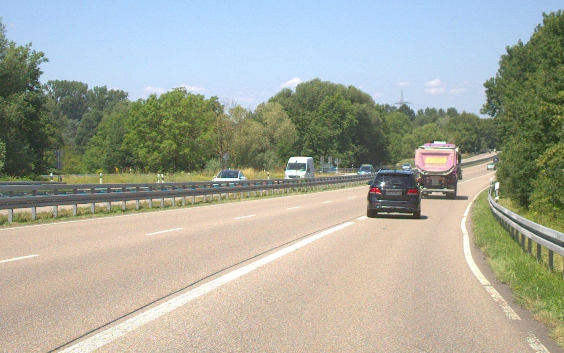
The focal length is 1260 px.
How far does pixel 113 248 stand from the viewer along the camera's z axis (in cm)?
2289

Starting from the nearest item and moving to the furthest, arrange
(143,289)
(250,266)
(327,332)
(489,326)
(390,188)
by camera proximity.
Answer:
(327,332)
(489,326)
(143,289)
(250,266)
(390,188)

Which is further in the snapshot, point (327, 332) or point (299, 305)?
point (299, 305)

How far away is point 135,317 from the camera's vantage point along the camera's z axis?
41.3ft

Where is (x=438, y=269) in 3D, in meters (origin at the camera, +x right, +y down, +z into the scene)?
(2.54, 1.49, 20.43)

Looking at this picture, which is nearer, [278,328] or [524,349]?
[524,349]

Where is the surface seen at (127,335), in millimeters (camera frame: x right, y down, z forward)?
(-1365, 1391, 11081)

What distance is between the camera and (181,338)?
11.0 metres

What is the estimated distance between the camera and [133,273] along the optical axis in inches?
696

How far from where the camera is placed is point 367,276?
18568 mm

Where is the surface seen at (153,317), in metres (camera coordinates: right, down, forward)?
(-1.28, 1.39, 12.47)

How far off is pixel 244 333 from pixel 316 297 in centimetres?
362

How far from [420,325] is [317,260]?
867 centimetres

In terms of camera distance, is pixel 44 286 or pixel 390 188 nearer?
pixel 44 286

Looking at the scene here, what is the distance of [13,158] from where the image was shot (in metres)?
78.4

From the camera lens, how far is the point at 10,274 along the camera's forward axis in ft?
55.3

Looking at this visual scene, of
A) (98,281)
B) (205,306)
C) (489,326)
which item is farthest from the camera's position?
(98,281)

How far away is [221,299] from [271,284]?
220cm

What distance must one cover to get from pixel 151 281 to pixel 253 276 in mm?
1796

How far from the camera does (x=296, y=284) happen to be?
1662cm

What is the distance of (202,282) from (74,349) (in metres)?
6.50

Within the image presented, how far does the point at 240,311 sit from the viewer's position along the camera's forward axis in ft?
43.6

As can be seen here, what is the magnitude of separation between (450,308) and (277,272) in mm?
4610
